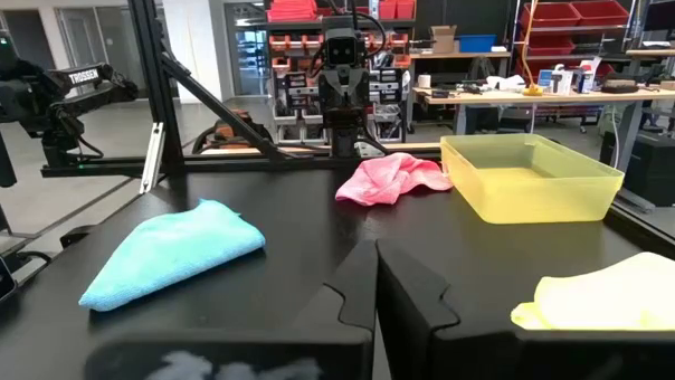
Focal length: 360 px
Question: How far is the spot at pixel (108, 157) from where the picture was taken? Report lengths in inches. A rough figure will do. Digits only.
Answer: 31

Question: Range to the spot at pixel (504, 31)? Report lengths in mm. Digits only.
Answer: 4101

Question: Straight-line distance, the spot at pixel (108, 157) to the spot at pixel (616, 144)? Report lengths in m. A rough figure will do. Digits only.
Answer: 2.96

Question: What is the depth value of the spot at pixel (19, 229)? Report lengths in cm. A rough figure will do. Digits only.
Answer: 229

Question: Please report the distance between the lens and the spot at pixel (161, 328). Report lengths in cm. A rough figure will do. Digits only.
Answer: 33

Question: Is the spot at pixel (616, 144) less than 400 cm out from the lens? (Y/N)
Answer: Y

